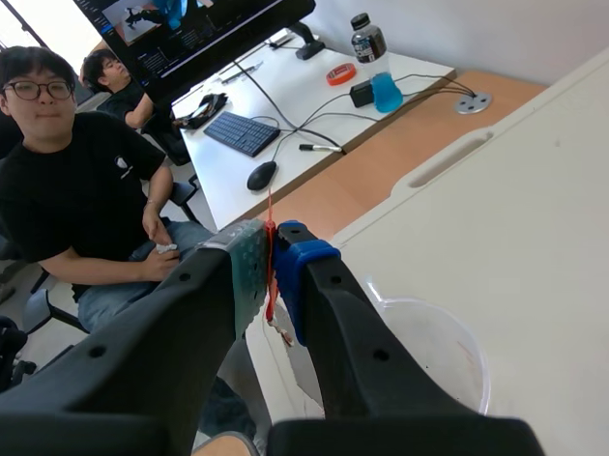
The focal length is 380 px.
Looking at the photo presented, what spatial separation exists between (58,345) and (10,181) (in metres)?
1.60

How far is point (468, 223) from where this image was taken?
1.094ft

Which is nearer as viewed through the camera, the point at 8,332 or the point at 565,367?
the point at 565,367

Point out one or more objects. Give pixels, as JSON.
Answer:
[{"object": "orange handle", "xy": [271, 272]}, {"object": "clear beaker", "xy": [433, 350]}]

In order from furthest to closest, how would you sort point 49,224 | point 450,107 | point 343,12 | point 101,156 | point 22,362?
1. point 22,362
2. point 343,12
3. point 101,156
4. point 49,224
5. point 450,107

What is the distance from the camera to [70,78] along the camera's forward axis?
110.3 centimetres

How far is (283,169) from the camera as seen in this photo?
3.085 ft

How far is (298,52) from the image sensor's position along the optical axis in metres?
1.44

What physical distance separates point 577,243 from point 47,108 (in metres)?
1.23

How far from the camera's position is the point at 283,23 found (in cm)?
118.0

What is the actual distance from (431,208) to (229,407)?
1.06 m

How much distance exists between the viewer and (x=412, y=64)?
1013 millimetres

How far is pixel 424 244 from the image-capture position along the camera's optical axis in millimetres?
338

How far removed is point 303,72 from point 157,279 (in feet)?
2.76

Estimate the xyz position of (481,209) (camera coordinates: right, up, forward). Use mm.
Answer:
(160, 17, 337)

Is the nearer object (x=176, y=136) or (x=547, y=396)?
(x=547, y=396)

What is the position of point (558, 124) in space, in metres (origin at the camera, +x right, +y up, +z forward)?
(0.247, 0.101, 0.360)

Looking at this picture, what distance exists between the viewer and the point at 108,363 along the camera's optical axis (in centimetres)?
6.1
